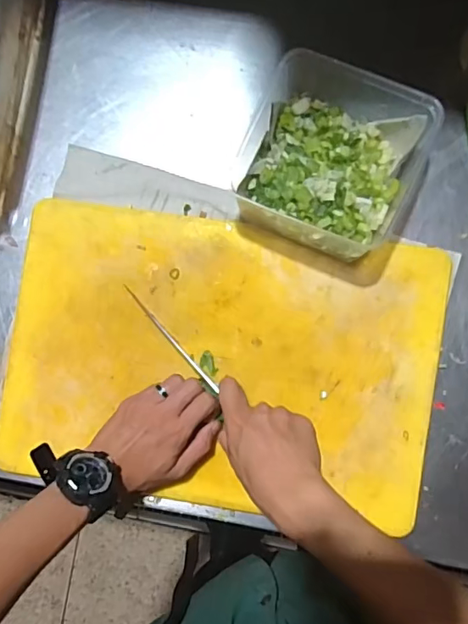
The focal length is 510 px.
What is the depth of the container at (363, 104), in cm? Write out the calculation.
Edges: (369, 71), (301, 244)
Actual size ≈ 18.4 cm
Size in the image = √((369 - 301)² + (244 - 71)²) = 186 px
Depth = focal length × actual size / size in the image = 510 × 18.4 / 186 = 50.5 cm
